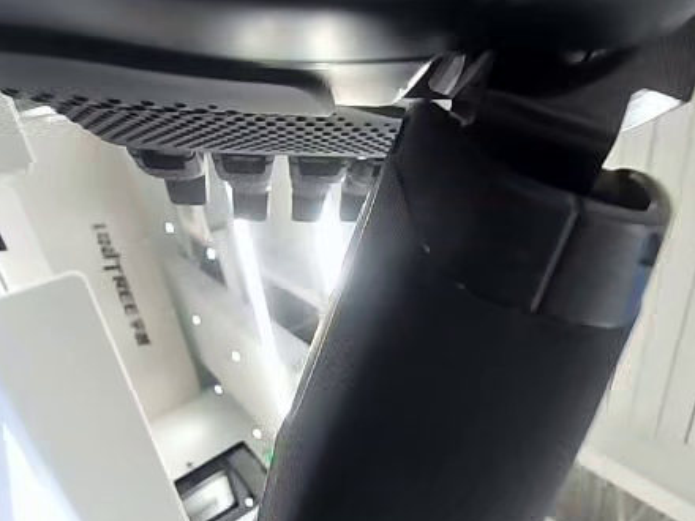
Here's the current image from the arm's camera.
How far from the camera would you say point (490, 164) is? -> The camera is separated from point (490, 164) by 46 millimeters.
Tell me the distance from the camera to point (599, 109). -> In camera coordinates, point (599, 109) has a depth of 47 millimeters.
What is the distance between the camera and point (637, 297)? -> The distance between the lens and point (637, 297) is 47 millimeters.
Can you tell me which is farther away, point (280, 469) or point (261, 142)? -> Comparing point (280, 469) with point (261, 142), the object at greater depth is point (261, 142).
